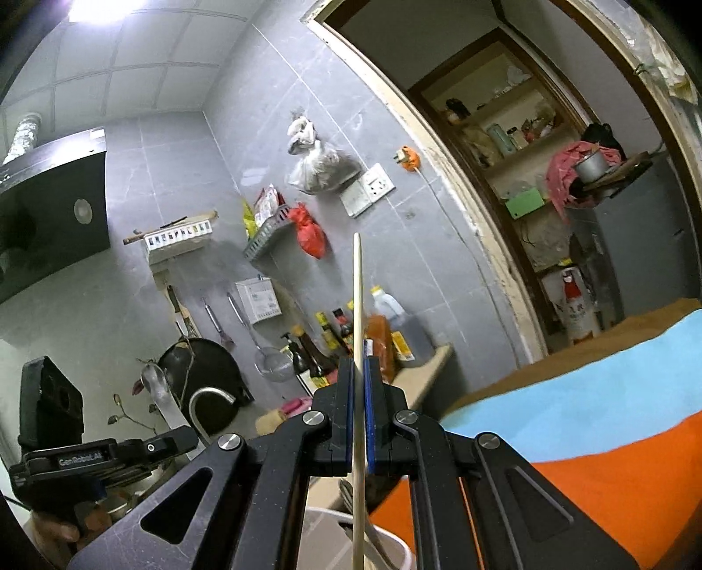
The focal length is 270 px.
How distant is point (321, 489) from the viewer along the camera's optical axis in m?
0.393

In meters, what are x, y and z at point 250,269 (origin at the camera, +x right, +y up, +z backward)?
(-0.405, 0.104, -1.009)

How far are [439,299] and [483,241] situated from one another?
0.667ft

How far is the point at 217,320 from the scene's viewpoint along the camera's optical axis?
849 mm

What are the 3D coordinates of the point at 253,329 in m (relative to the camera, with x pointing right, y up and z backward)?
(-0.359, -0.121, -0.928)

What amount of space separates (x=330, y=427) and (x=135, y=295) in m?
0.916

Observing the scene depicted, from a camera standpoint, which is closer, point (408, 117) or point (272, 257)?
point (408, 117)

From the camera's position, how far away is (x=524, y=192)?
4.435 feet

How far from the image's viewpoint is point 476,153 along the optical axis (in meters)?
1.523

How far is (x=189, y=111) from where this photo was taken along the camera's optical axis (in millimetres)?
1010

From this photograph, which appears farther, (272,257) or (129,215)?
(272,257)

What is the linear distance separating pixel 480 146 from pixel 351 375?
1.949 meters

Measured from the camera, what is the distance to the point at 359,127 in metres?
0.663

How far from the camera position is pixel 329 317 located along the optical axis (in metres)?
1.001

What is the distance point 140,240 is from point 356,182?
774mm

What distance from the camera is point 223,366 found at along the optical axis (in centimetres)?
76.0

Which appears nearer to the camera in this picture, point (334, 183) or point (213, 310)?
point (334, 183)

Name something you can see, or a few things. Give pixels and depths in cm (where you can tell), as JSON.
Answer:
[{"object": "pale wooden chopstick", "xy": [358, 333]}, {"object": "grey tiled wall", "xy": [184, 184], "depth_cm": 90.9}, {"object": "white utensil holder", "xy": [395, 543]}]
